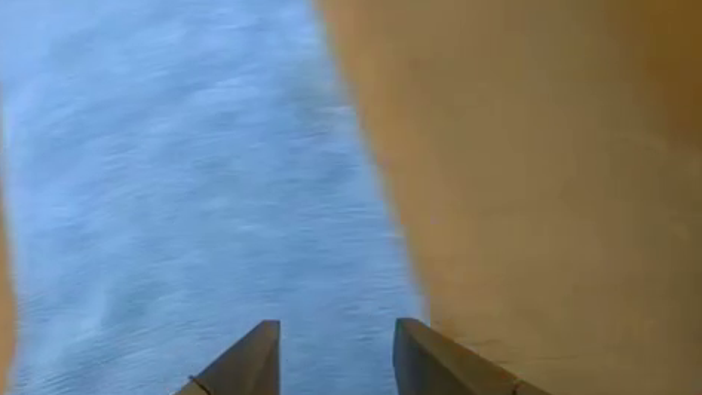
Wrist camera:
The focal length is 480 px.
The arm brings its fingertips to the blue towel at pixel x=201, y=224 by translating the gripper 4.2 centimeters to the left, 0.6 centimeters up and 6.7 centimeters forward.
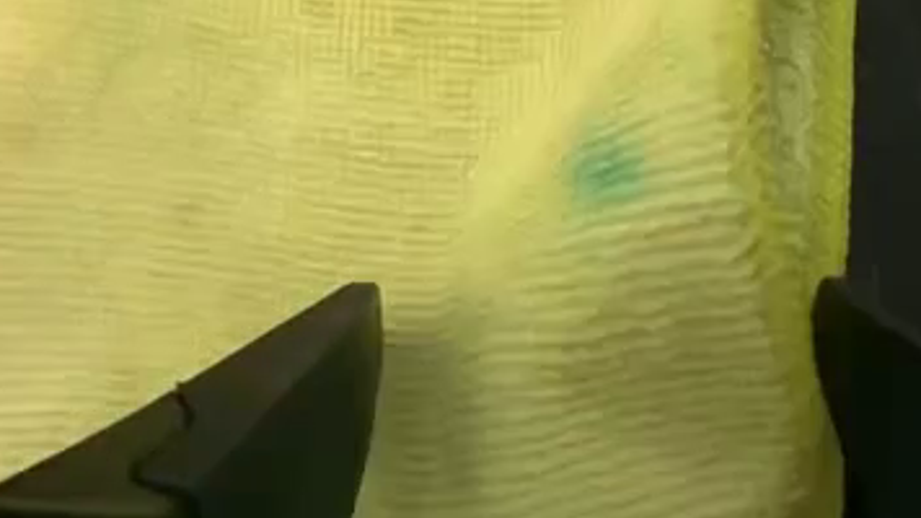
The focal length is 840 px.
The arm brings its fingertips to the lime green towel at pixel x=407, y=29 by translating the gripper 2.9 centimeters to the left, 3.2 centimeters up and 3.6 centimeters forward.
